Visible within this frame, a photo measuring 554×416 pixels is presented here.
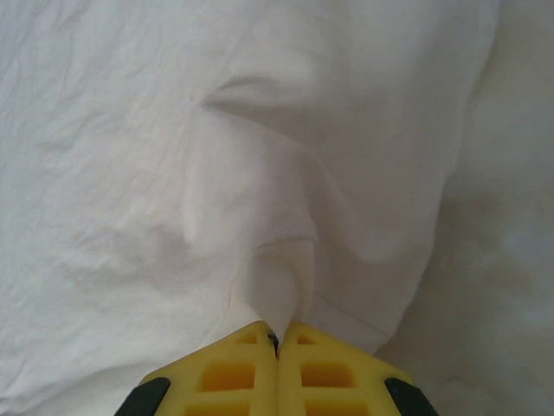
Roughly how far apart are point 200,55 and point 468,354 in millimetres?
192

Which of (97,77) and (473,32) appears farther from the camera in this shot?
(97,77)

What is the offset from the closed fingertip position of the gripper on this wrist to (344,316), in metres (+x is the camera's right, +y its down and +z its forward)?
(0.027, 0.007, 0.045)

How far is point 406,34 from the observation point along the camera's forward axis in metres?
0.130

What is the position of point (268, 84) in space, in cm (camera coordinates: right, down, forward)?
(-0.4, -6.0, 16.1)

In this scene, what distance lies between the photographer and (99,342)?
0.771 ft

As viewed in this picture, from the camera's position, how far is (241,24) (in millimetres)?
176

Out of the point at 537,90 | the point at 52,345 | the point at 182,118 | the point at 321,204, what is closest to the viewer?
the point at 537,90

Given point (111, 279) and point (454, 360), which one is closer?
point (454, 360)

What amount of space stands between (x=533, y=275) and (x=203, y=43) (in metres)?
0.188

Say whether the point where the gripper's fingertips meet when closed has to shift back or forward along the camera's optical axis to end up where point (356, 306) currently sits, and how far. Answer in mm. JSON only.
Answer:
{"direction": "forward", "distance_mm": 44}

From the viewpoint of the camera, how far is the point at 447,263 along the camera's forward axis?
0.120 m

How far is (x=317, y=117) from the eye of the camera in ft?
0.489

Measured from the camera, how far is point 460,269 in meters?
0.118

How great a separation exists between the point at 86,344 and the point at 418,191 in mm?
247

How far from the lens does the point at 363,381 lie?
2.45 inches

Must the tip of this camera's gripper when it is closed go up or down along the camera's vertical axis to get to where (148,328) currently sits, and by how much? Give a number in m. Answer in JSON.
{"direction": "down", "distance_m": 0.037}

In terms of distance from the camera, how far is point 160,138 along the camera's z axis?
208 millimetres

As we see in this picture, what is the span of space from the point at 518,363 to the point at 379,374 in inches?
2.95

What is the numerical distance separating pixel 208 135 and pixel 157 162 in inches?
1.85

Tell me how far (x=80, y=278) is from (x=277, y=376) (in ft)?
0.782

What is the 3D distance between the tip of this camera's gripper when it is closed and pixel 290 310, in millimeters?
9

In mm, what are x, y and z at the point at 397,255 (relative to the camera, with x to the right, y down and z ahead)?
(45, 16, 128)

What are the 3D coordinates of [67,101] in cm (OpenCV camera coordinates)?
(-17.1, -8.9, 27.4)

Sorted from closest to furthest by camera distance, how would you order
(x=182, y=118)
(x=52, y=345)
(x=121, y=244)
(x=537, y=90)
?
(x=537, y=90) → (x=182, y=118) → (x=121, y=244) → (x=52, y=345)

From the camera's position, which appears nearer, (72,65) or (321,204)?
(321,204)

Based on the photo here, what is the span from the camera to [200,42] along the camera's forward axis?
0.192 m
